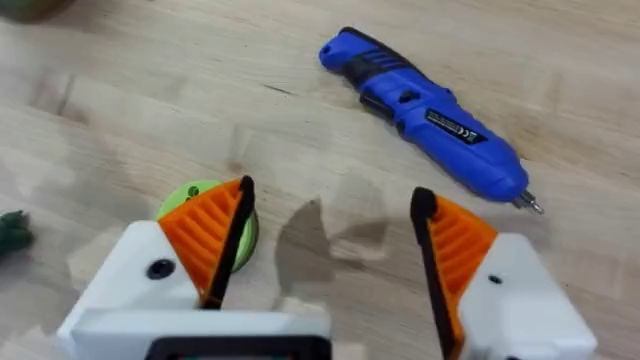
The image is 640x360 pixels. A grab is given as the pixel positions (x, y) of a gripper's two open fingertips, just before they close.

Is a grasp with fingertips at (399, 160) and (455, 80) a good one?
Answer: Yes

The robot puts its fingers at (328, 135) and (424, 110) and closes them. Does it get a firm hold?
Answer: No

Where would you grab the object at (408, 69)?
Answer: [[390, 145], [448, 83]]

